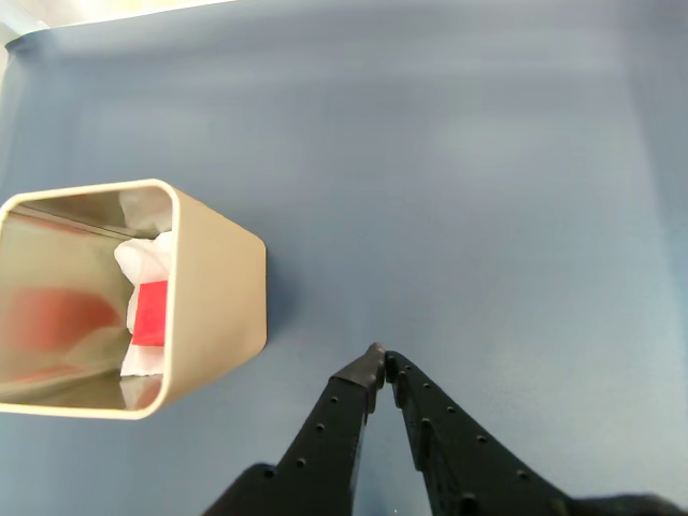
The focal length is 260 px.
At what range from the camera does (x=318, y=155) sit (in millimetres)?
227

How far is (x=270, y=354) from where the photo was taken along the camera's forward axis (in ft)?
0.696

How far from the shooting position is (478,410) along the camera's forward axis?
0.190 meters

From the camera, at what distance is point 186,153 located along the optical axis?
0.796 ft
